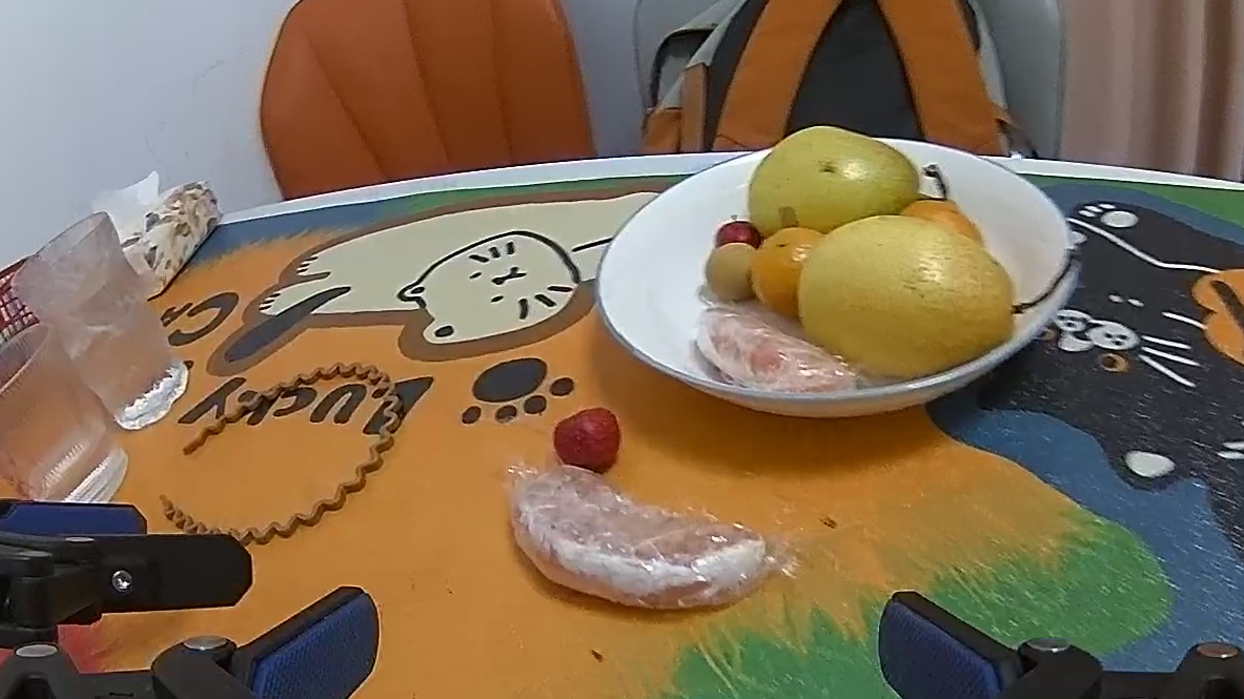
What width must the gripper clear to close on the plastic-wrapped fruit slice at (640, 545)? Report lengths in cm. My estimate is 3.6 cm.
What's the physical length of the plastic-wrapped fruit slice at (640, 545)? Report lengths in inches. Maybe 3.5 in.
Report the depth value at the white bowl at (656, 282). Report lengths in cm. Close to 35.8 cm.
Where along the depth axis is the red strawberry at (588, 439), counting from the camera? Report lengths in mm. Estimated at 296 mm.
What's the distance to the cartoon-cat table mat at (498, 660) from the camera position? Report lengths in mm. I'd say 253 mm.
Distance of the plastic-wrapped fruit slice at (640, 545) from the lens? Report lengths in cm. 24.9 cm from the camera.
